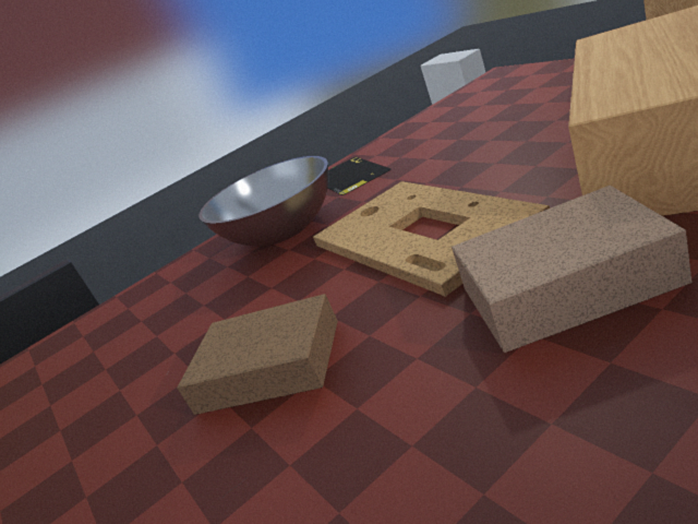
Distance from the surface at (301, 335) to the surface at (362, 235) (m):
0.131
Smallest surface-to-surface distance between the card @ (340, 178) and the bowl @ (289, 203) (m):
0.024
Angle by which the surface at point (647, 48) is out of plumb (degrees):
90
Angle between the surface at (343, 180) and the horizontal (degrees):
0
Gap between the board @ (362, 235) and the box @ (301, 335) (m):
0.049
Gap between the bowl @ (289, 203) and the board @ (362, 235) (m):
0.022
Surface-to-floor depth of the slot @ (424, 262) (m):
0.006
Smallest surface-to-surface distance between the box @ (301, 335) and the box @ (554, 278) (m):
0.077
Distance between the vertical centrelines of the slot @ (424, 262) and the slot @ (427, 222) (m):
0.054
